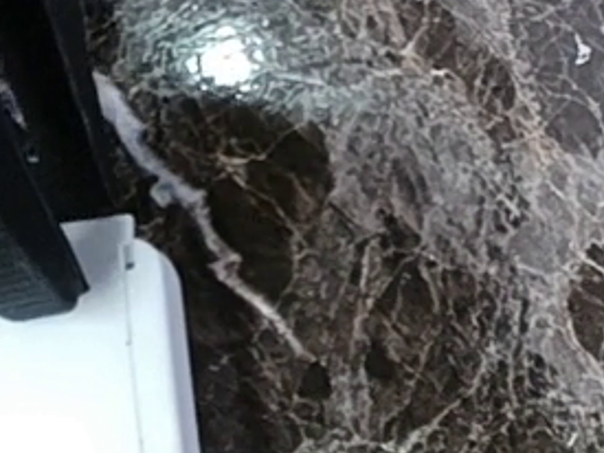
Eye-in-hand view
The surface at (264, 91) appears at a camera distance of 0.136 m.
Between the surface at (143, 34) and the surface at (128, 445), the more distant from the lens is the surface at (143, 34).
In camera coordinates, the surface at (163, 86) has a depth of 0.136 m.
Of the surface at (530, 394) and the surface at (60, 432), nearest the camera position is the surface at (60, 432).
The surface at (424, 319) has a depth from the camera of 0.127 m.
